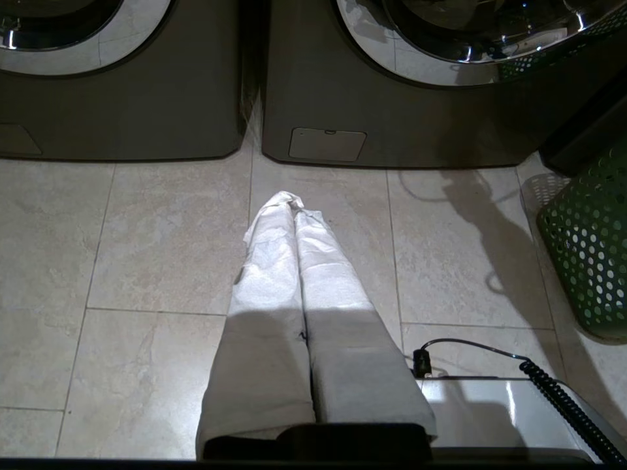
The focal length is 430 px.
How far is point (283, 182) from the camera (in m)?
1.058
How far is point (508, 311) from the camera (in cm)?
92.7
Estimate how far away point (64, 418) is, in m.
0.834
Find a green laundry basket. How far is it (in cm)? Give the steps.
Position in the image: (606, 219)
Edges: (604, 155), (604, 337)
Size in pixels = 337 - 155 = 182 px
True size ≈ 37.0 cm
Depth = focal length × true size / size in pixels = 430 × 37.0 / 182 = 87.4 cm
